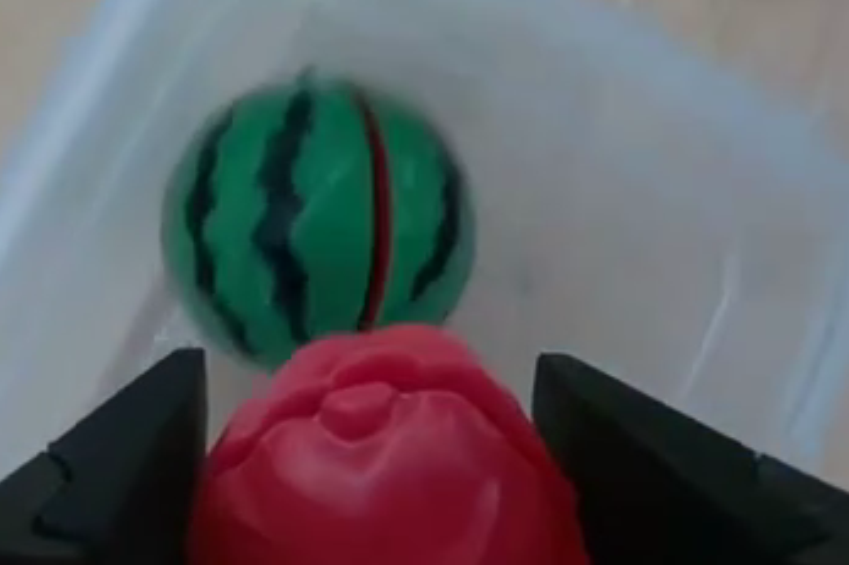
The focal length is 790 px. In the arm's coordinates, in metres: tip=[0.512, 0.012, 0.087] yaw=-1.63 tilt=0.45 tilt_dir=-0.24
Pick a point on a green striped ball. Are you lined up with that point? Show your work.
Green striped ball: pixel (316, 218)
Going straight down, the gripper lands at: (390, 396)
Error right in the picture ≈ -0.009 m
Error up in the picture ≈ 0.028 m
Picture right, in the arm's axes = (cos(yaw), sin(yaw)) = (cos(-1.63), sin(-1.63)) = (-0.059, -0.998)
Picture up, in the arm's axes = (-sin(yaw), cos(yaw)) = (0.998, -0.059)
Move = error right × picture right + error up × picture up = -0.009 × (-0.059, -0.998) + 0.028 × (0.998, -0.059) = (0.028, 0.007) m
Target = tip + move = (0.512, 0.012) + (0.028, 0.007) = (0.540, 0.019) m
Length of the move = √(0.028² + 0.007²) = 0.029 m
Lined up (within 0.02 m)? 0.029 ≥ 0.02, so no
